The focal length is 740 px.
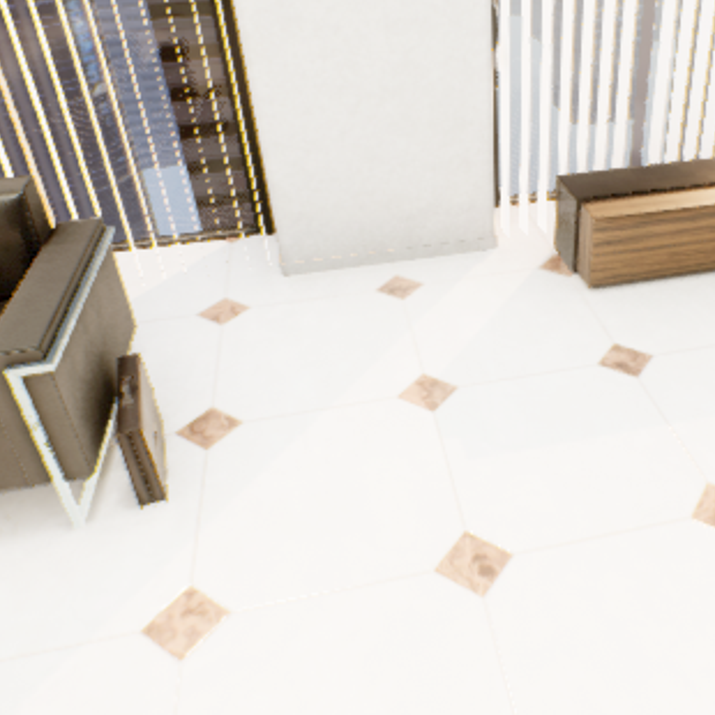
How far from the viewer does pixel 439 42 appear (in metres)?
2.89

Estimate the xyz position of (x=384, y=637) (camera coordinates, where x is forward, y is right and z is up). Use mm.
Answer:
(1912, 84, -684)

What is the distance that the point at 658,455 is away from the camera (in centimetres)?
225

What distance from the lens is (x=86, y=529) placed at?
2.36 metres

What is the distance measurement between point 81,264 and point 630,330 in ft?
6.40

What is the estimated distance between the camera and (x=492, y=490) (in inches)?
88.2

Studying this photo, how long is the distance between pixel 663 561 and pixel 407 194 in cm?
194

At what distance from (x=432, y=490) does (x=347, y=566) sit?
348 millimetres

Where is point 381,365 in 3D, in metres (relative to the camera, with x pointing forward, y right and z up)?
(2.81, 0.11, -0.02)

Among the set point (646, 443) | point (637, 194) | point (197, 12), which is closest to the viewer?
point (646, 443)

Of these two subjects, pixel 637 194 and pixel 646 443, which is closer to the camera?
pixel 646 443

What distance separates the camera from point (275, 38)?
2.85 m

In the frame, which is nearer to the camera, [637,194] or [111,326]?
[111,326]

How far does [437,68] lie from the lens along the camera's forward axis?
295 cm

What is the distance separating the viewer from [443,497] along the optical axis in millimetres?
2246

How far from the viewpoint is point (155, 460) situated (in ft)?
7.62

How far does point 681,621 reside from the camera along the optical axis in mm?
1801

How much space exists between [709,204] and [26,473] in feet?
8.56

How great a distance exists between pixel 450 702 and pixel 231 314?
191cm

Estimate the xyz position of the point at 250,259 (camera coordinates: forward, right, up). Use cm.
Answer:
(362, -48, 48)

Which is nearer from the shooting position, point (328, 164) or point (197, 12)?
point (328, 164)

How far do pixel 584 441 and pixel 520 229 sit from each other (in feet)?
5.07

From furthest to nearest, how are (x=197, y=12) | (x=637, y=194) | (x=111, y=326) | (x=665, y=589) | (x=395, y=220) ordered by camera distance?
(x=197, y=12), (x=395, y=220), (x=637, y=194), (x=111, y=326), (x=665, y=589)
